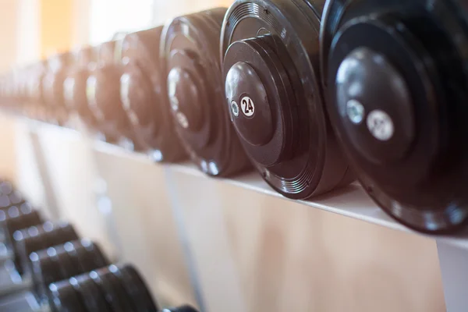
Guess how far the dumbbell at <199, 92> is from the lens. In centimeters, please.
approximately 78.6 cm
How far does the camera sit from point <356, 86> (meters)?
approximately 0.533 m
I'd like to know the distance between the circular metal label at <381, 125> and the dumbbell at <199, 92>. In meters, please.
approximately 0.301 m
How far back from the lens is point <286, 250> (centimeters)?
approximately 107.6 cm
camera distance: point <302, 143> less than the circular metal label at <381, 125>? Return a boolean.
false
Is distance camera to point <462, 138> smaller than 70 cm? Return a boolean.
true
